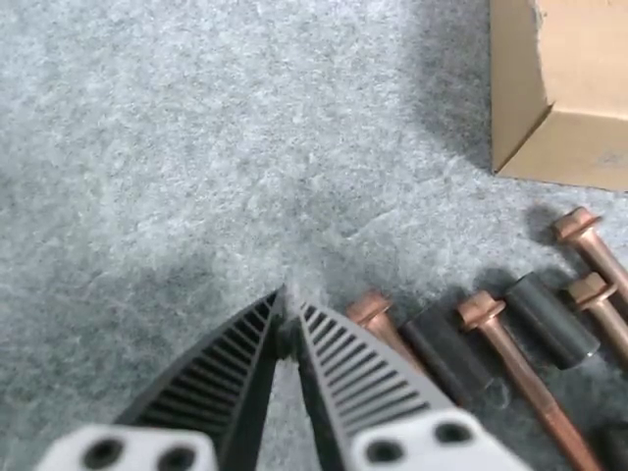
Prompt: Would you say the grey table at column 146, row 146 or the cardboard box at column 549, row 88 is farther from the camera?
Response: The grey table.

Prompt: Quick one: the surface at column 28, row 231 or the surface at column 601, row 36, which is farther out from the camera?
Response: I think the surface at column 28, row 231.

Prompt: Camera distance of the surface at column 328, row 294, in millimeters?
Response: Looks like 173 mm.

